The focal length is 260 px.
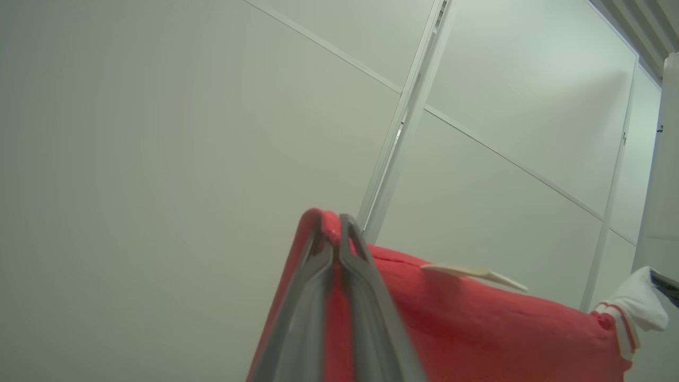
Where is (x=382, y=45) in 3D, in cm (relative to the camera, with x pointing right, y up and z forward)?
(11.5, 35.7, 66.1)

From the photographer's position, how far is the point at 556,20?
0.823 meters

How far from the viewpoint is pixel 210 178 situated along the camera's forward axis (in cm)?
53.8

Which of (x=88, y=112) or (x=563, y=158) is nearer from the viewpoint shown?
(x=88, y=112)

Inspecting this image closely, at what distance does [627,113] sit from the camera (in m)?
0.935

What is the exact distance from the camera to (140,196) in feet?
1.611

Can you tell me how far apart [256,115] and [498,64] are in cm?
71.8

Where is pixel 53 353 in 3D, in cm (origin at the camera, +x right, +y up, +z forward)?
(-51.6, -30.5, 43.6)

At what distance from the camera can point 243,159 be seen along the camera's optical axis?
1.837ft

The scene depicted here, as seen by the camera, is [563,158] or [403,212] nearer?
[403,212]

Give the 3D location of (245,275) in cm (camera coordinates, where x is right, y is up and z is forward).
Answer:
(-19.9, -19.5, 56.4)

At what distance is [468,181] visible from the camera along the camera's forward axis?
0.752m

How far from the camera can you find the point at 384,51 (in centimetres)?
66.2

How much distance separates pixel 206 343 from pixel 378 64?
0.749 meters

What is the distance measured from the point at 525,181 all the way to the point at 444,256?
367mm

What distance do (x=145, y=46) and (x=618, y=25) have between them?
5.083 ft

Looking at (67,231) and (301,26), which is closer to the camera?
(67,231)

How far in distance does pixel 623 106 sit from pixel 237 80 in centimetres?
135.4

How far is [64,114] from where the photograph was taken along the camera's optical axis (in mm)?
450

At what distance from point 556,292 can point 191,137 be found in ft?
3.881

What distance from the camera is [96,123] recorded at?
465mm
